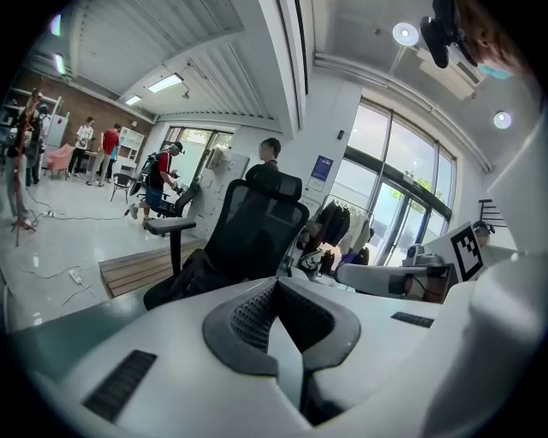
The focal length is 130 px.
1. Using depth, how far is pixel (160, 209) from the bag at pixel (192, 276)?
218.4 centimetres
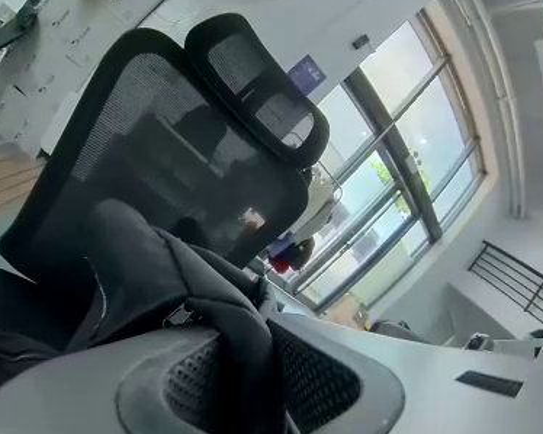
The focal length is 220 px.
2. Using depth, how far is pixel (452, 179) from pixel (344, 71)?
295.9 centimetres
